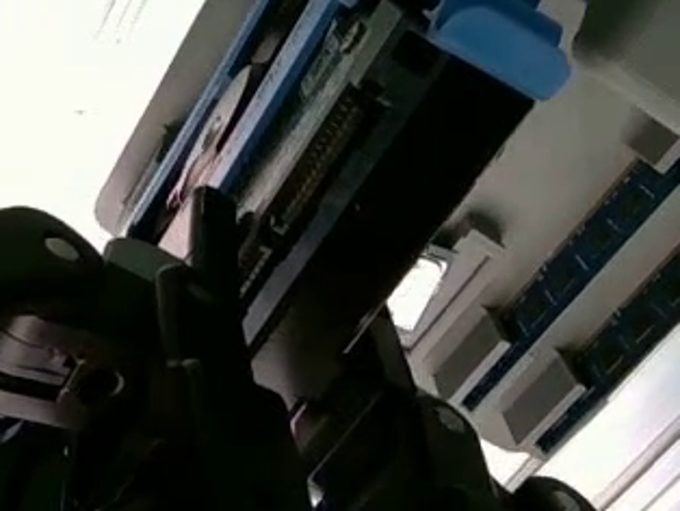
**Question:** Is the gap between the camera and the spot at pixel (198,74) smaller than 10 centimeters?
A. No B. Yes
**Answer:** A

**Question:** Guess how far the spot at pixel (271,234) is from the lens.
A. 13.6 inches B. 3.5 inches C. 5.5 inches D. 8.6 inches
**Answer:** C

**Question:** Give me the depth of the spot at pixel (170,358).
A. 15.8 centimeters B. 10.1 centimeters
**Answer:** B

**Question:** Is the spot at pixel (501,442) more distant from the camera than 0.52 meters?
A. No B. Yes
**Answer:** A

